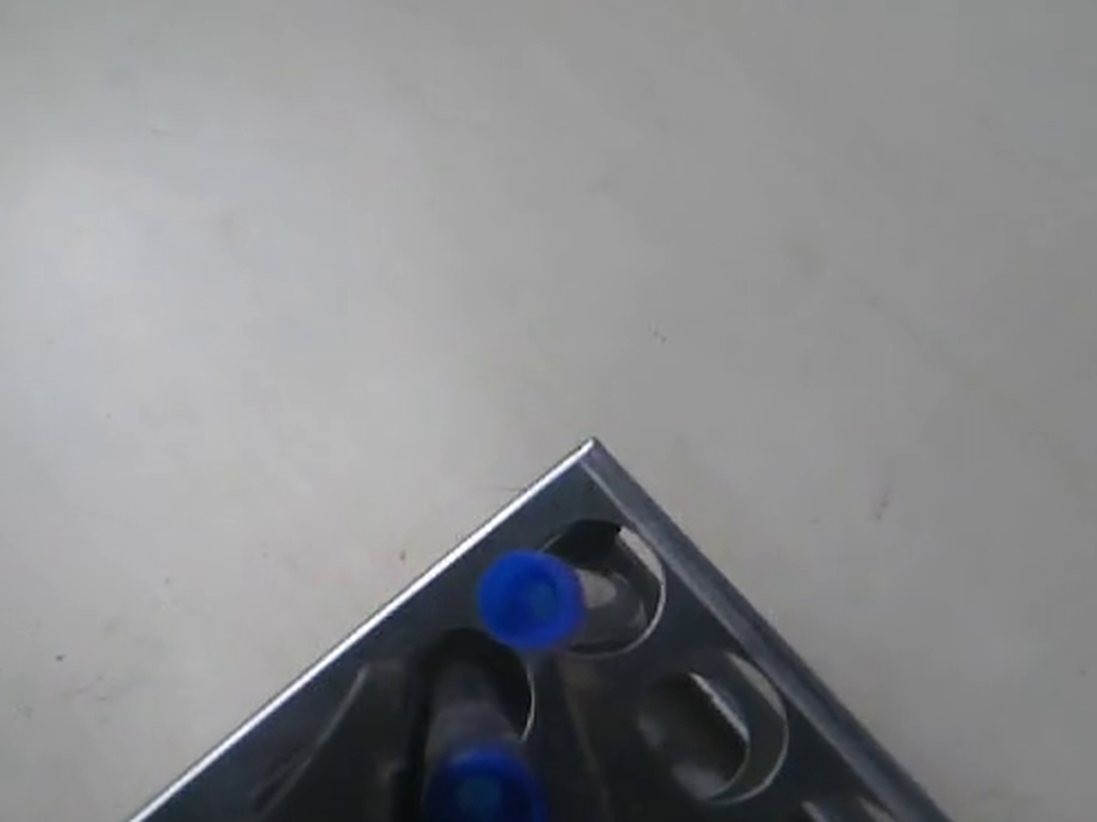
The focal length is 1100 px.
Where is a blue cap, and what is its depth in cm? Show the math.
Position in the image: (528, 590)
Endpoints: (477, 600), (584, 600)
Size in the image = 584 − 477 = 107 px
Actual size ≈ 1.3 cm
Depth = focal length × actual size / size in the image = 1100 × 1.3 / 107 = 13.4 cm
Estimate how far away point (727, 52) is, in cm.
28.9
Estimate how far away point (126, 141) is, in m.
0.30
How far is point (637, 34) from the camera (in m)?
0.29
